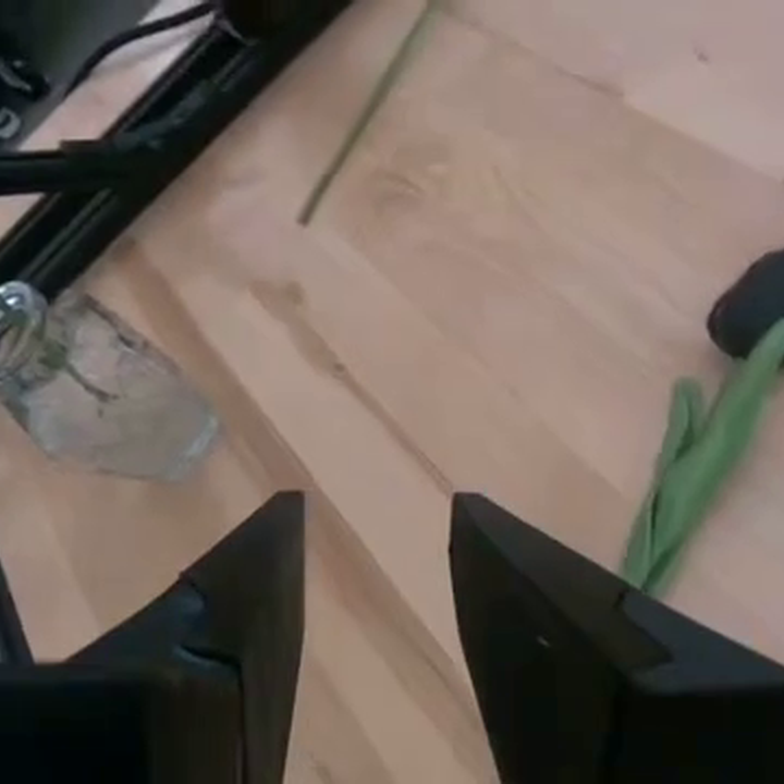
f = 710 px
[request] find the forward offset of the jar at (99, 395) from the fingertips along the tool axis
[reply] 0.190 m.
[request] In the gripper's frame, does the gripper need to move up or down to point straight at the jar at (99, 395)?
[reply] Down.
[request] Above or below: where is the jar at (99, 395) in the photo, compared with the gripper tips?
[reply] Above.
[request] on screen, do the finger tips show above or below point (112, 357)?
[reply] Below.
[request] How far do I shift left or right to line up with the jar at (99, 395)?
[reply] 0.106 m left.
